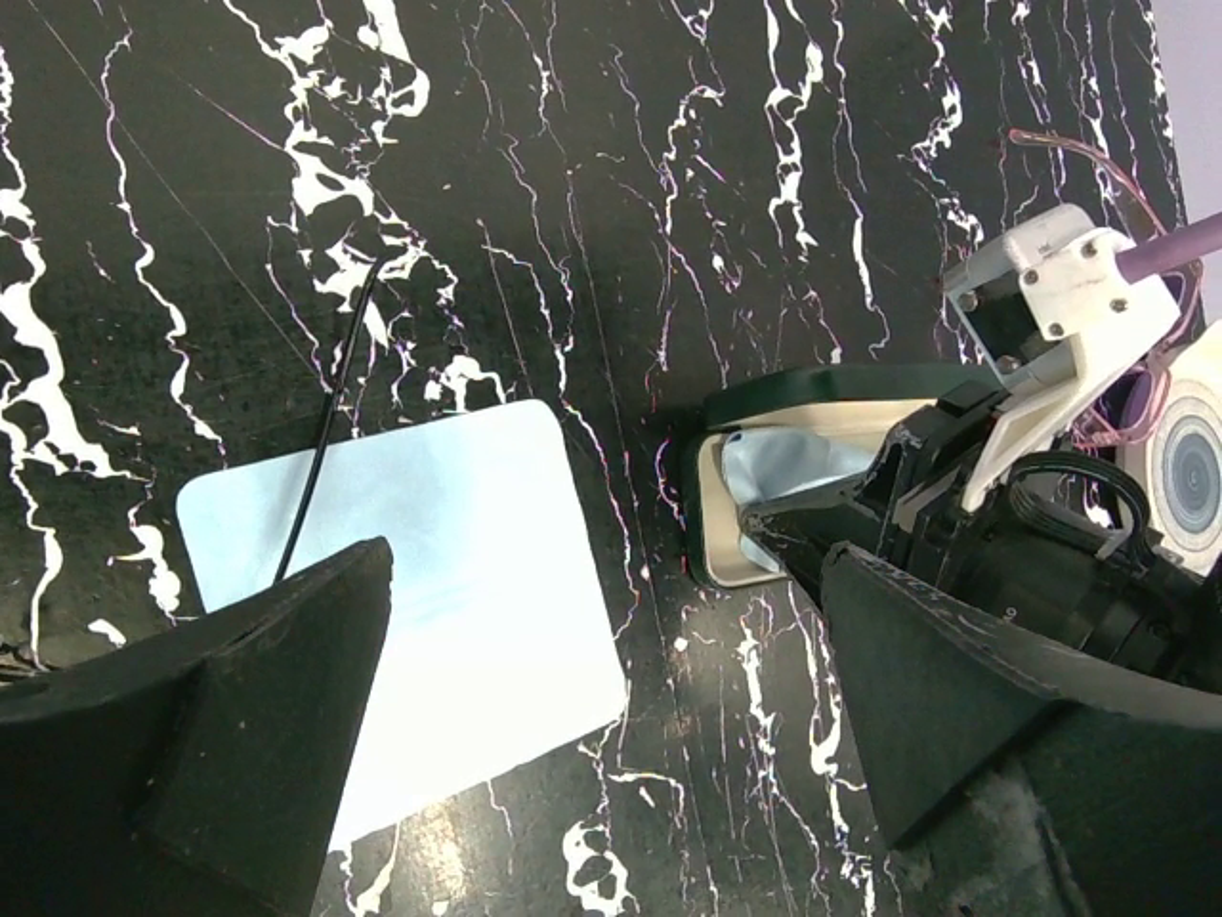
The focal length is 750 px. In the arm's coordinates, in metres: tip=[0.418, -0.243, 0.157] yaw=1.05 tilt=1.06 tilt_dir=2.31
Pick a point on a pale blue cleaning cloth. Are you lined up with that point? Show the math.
Pale blue cleaning cloth: at (499, 669)
Where the gripper would land if it went straight down: (422, 553)
Gap right in the image: about 0.031 m
Gap up in the image: about -0.044 m
Image right, in the arm's axes = (cos(yaw), sin(yaw)) = (cos(1.05), sin(1.05)) = (0.498, 0.867)
Image up, in the arm's axes = (-sin(yaw), cos(yaw)) = (-0.867, 0.498)
Move = gap right * image right + gap up * image up = 0.031 * (0.498, 0.867) + (-0.044) * (-0.867, 0.498) = (0.054, 0.005) m
Target = tip + move = (0.418, -0.243) + (0.054, 0.005) = (0.472, -0.238) m
Length of the move = sqrt(0.054^2 + 0.005^2) = 0.054 m
Lined up (within 0.02 m)? 0.054 >= 0.02, so no
